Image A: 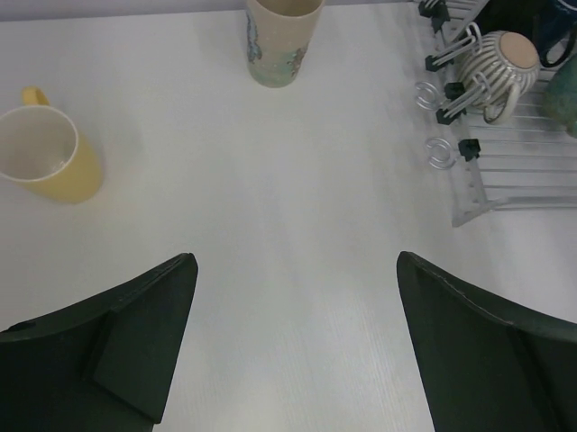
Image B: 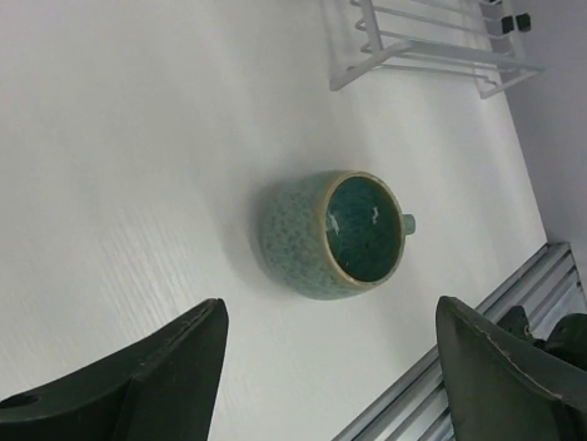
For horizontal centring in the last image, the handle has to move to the left.
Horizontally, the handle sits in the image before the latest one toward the left.
